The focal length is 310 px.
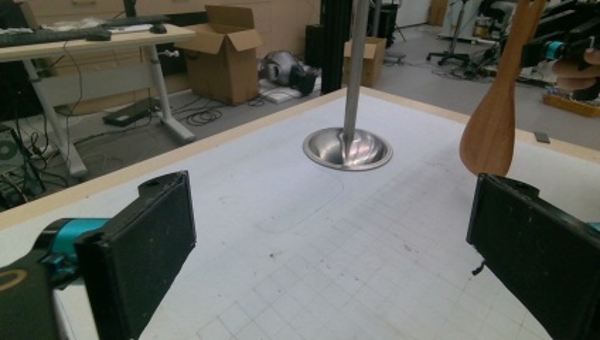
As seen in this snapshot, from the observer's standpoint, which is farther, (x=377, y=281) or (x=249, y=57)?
(x=249, y=57)

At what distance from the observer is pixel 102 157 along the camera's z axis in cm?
173.7

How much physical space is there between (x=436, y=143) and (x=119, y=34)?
1.526 meters

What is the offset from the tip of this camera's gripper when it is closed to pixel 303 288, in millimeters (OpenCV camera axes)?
(-6, 105, 178)

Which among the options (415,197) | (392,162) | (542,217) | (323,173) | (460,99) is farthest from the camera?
(460,99)

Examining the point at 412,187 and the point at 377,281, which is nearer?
the point at 377,281

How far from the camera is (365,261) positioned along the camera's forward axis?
1.046 feet

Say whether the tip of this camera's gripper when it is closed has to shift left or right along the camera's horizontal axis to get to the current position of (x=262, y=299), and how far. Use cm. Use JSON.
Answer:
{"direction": "left", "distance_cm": 4.4}

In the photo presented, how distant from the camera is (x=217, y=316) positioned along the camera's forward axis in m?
0.266

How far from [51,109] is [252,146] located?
161.9cm

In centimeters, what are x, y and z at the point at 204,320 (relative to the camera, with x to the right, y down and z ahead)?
(-8.2, 12.9, 26.2)

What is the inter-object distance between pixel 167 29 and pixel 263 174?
1.511m

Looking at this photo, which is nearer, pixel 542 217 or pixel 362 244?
pixel 542 217

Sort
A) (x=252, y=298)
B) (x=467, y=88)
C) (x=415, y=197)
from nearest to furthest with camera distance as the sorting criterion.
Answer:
(x=252, y=298), (x=415, y=197), (x=467, y=88)

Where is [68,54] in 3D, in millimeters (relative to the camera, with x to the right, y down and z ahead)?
(-937, -467, 1231)

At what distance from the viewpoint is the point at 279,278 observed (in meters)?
0.300

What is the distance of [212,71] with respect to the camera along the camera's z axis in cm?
236.9

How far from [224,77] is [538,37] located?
7.319 feet

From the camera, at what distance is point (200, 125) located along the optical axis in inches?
83.41

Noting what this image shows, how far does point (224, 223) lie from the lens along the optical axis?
0.365m

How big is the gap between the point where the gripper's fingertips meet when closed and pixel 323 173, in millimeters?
345

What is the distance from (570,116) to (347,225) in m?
2.935

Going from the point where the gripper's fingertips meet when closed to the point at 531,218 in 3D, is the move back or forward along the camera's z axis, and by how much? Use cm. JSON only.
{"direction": "back", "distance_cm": 4.3}

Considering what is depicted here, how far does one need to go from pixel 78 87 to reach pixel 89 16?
0.706 m

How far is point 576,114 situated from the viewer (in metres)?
2.449

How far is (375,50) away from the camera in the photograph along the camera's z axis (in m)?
2.729

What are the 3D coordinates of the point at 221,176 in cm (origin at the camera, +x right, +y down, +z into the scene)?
(-11.5, 0.9, 45.0)
